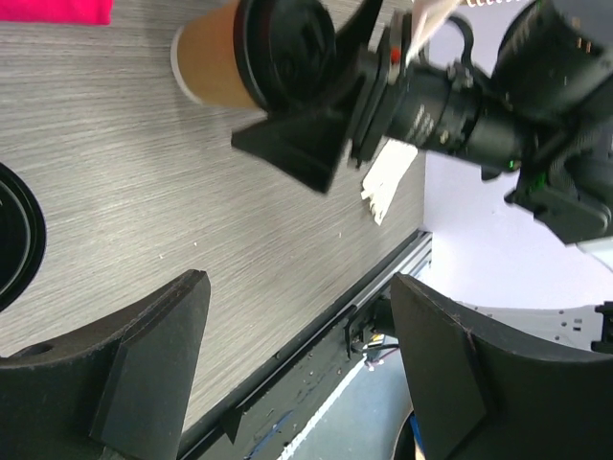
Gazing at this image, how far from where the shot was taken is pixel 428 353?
0.344ft

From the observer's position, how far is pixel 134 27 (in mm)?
259

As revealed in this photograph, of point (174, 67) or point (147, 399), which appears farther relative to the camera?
point (174, 67)

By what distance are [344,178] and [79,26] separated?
35.6 cm

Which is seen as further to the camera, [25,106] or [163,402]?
[25,106]

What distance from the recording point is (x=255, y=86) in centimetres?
23.7

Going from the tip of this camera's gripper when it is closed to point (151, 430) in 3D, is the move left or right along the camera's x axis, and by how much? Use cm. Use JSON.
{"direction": "left", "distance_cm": 3.6}

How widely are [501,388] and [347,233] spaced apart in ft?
1.601

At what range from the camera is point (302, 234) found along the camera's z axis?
46.2 centimetres

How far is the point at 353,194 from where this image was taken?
1.813 ft

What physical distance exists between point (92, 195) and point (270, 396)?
1.046ft

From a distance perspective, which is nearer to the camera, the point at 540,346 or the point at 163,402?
the point at 540,346

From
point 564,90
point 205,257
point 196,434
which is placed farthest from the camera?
point 196,434

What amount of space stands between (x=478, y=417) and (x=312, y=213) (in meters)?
0.403

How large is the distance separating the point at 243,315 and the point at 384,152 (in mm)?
361

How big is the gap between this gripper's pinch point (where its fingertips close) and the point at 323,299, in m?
0.386

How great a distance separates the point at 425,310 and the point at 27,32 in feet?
0.844

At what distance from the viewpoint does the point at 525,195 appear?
0.256m

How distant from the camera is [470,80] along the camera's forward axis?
24.2 centimetres

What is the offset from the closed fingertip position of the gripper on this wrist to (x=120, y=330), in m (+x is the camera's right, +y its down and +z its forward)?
(-0.039, 0.004, -0.064)

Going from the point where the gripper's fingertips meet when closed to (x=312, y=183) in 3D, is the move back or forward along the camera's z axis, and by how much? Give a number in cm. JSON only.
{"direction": "forward", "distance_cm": 11.3}

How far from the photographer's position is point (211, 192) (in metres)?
0.337

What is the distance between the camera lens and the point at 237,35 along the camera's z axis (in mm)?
227

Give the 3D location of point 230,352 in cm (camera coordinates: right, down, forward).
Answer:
(-8.0, 12.4, 38.7)

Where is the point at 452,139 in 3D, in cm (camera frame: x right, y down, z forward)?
(9.9, -6.3, 25.4)

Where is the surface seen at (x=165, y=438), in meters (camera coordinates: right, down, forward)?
(-0.039, 0.057, 0.103)

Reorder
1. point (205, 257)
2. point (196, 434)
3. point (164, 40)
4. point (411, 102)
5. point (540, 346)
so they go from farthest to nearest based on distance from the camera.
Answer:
1. point (196, 434)
2. point (205, 257)
3. point (164, 40)
4. point (411, 102)
5. point (540, 346)
